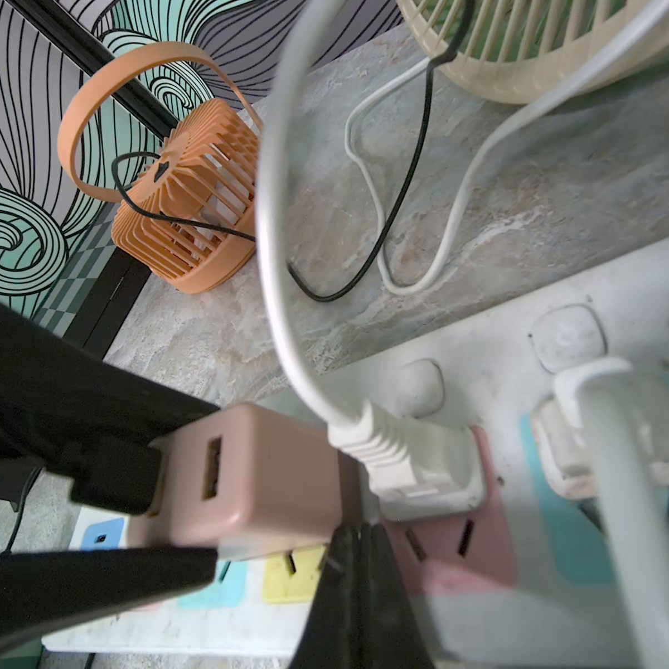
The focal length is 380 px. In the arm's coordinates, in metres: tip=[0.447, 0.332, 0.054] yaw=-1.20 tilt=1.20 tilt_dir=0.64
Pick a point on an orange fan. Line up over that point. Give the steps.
Orange fan: at (184, 196)
Going straight down, the gripper lands at: (382, 552)
Gap right in the image ≈ -0.127 m
Gap up in the image ≈ 0.212 m
Image right, in the arm's axes = (cos(yaw), sin(yaw)) = (cos(-1.20), sin(-1.20)) = (0.362, -0.932)
Image up, in the arm's axes = (-sin(yaw), cos(yaw)) = (0.932, 0.362)
Move = gap right * image right + gap up * image up = -0.127 * (0.362, -0.932) + 0.212 * (0.932, 0.362) = (0.152, 0.195) m
Target = tip + move = (0.447, 0.332) + (0.152, 0.195) = (0.599, 0.527) m
Distance to move = sqrt(0.152^2 + 0.195^2) = 0.247 m
Lined up to begin with (within 0.02 m)? 0.247 >= 0.02, so no
